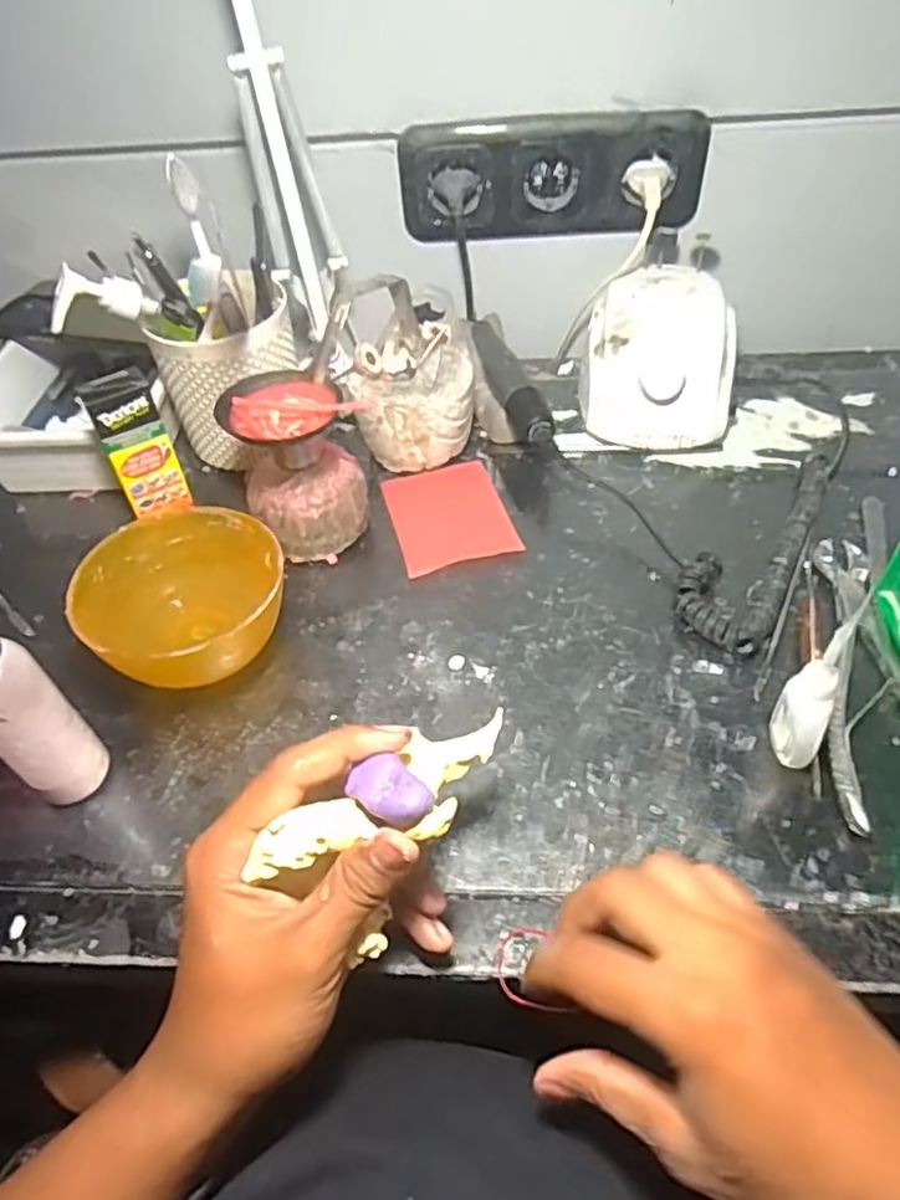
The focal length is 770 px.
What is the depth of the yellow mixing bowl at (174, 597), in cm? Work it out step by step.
Opposite edges: (65, 597), (283, 597)
True span ≈ 12.5 cm
Span in the image = 283 - 65 = 218 px
Depth = focal length * true span / span in the image = 770 * 12.5 / 218 = 44.2 cm
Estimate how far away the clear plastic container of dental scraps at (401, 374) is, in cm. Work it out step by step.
Opposite edges: (401, 277), (401, 475)
True span ≈ 13.9 cm
Span in the image = 475 - 277 = 198 px
Depth = focal length * true span / span in the image = 770 * 13.9 / 198 = 54.1 cm
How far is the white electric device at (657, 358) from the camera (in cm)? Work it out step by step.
Opposite edges: (657, 265), (657, 452)
True span ≈ 14.1 cm
Span in the image = 452 - 265 = 187 px
Depth = focal length * true span / span in the image = 770 * 14.1 / 187 = 58.1 cm
